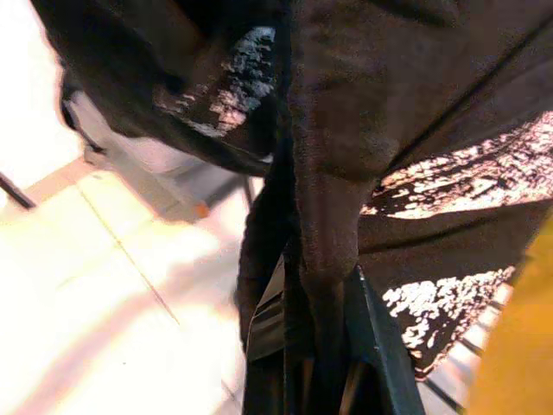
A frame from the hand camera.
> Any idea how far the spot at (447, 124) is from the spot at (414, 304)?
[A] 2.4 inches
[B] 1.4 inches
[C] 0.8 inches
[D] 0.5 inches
[A] 2.4 inches
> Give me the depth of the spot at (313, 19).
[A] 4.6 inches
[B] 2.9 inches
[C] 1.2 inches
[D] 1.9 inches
[B] 2.9 inches
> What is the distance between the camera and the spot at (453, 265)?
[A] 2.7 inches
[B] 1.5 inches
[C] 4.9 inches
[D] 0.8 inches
[C] 4.9 inches
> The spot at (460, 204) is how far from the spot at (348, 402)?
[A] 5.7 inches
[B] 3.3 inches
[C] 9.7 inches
[B] 3.3 inches
